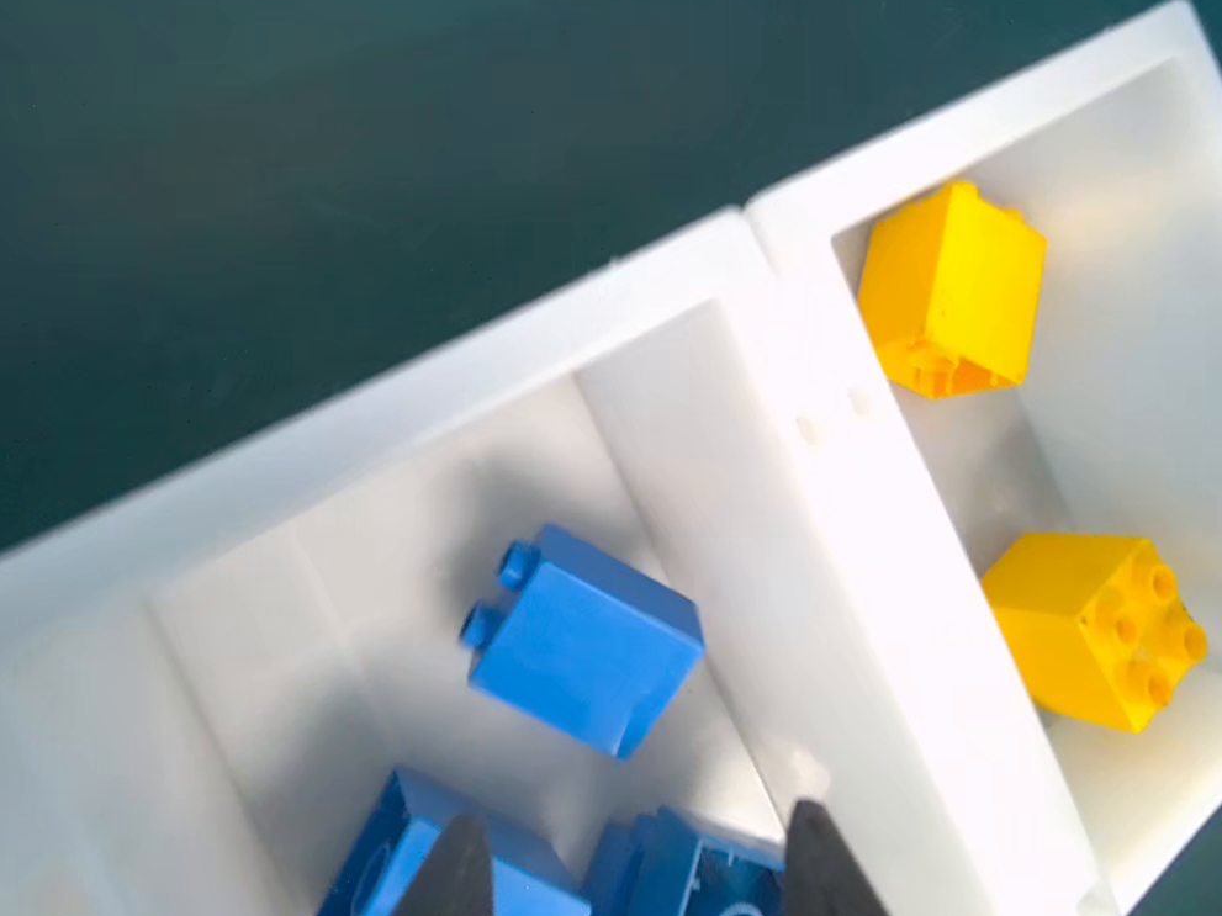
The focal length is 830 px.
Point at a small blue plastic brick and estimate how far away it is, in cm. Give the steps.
Location: (588, 652)
Edge pixels: (507, 601), (676, 694)
Span in pixels = sqrt((676 - 507)**2 + (694 - 601)**2) = 193 px
Actual span ~ 4.1 cm
Distance from the camera = focal length * actual span / span in pixels = 830 * 4.1 / 193 = 17.6 cm
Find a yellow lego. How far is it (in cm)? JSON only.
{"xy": [1106, 637], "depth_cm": 19.5}
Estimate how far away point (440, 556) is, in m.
0.180
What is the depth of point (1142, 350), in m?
0.201
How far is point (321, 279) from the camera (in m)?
0.180
